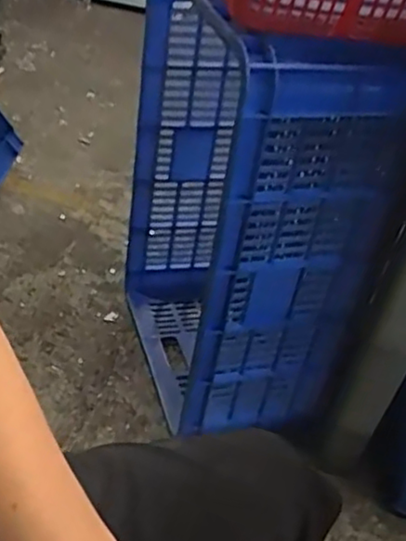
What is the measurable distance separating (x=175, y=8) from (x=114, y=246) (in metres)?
0.607

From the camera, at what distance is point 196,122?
45.09 inches

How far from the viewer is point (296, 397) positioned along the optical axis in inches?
38.69

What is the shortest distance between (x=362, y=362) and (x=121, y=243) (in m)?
0.723

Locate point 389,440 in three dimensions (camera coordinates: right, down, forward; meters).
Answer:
(0.269, 0.247, 0.948)

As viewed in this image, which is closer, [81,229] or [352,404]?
[352,404]

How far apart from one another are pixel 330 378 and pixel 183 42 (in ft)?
1.841

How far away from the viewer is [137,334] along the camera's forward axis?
48.39 inches

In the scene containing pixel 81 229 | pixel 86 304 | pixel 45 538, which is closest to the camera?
pixel 45 538

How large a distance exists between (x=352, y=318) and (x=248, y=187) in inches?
10.32

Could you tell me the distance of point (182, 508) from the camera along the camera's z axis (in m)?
0.396

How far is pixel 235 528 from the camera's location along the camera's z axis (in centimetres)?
38.8

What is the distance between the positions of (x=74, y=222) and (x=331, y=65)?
939 millimetres

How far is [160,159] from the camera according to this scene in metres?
1.182

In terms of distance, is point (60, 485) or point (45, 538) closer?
point (45, 538)

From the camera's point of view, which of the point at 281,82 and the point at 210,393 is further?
the point at 210,393

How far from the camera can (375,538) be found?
94.0 centimetres

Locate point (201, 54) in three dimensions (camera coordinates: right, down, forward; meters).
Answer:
(-0.006, -0.344, 1.099)

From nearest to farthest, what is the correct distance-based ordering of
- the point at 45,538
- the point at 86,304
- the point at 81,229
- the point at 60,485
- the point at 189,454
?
1. the point at 45,538
2. the point at 60,485
3. the point at 189,454
4. the point at 86,304
5. the point at 81,229

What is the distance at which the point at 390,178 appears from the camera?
2.630ft

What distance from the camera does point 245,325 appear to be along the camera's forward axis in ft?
2.923

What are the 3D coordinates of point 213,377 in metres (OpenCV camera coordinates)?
(0.014, 0.152, 0.922)

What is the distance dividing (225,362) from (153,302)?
415mm
